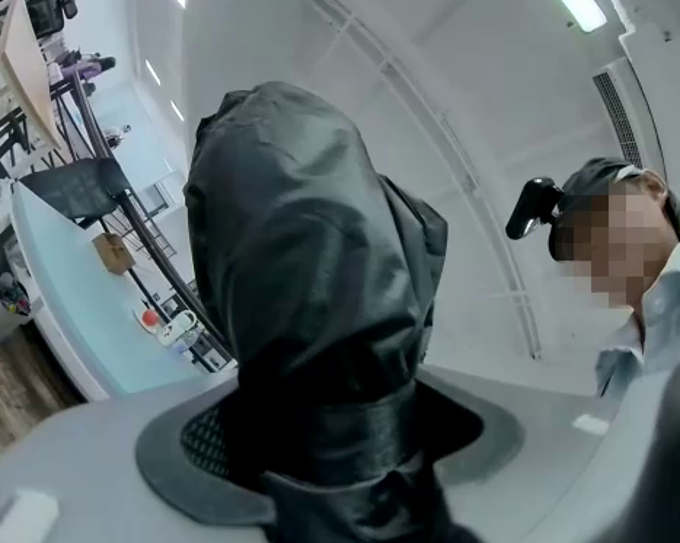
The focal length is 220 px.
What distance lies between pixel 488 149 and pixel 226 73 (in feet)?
10.389

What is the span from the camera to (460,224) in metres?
2.390

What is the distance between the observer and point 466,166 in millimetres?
1821

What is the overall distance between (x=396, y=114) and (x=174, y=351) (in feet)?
9.238

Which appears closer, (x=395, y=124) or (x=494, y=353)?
(x=395, y=124)

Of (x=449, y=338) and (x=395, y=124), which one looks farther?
(x=449, y=338)

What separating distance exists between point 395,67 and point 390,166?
1176mm

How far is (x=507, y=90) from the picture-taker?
47.44 inches

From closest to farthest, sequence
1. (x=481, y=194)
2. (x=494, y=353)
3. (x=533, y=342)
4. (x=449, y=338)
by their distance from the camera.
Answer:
(x=481, y=194) < (x=533, y=342) < (x=494, y=353) < (x=449, y=338)

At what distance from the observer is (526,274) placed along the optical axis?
2.089 m

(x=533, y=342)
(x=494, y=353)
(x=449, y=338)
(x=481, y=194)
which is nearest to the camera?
(x=481, y=194)

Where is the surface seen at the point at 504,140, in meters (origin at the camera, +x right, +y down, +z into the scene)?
(1.458, -1.134, 1.489)

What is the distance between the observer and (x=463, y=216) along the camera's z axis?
7.521 feet

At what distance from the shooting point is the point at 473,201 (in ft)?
6.717

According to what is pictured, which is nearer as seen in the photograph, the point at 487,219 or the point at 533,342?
the point at 487,219

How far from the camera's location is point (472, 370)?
324.4 centimetres

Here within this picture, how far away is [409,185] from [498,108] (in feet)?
4.429

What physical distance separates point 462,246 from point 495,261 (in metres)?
0.448

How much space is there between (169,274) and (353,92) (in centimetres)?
269.0

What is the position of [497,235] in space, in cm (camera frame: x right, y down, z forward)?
(170.7, -37.9, 208.1)

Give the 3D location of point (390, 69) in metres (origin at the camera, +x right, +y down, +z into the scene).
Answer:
(0.510, -1.961, 1.632)

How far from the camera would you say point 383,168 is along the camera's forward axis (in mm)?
2670

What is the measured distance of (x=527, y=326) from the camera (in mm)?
2425
